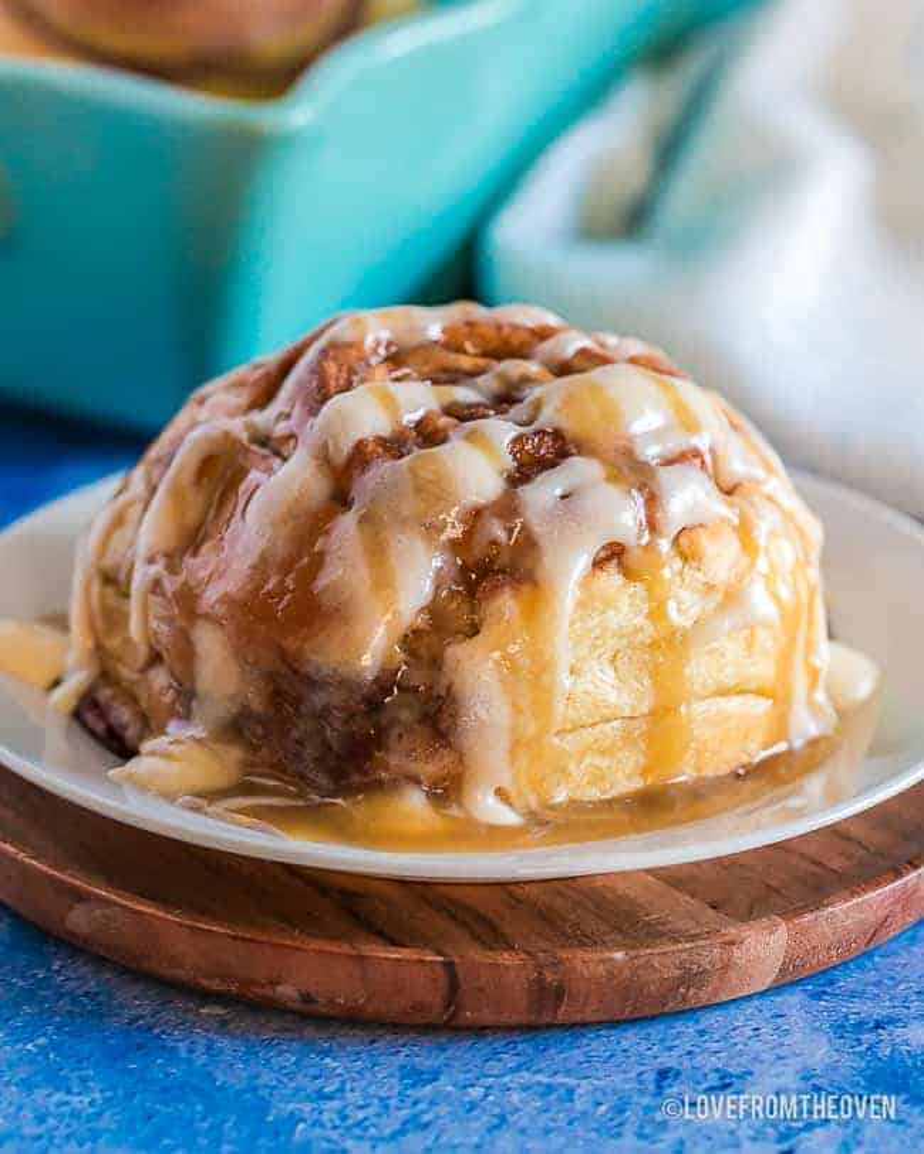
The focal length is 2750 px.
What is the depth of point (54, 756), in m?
0.371
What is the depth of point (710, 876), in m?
0.361
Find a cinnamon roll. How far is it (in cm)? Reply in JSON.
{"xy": [458, 570], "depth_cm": 36.7}
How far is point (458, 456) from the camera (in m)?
0.369
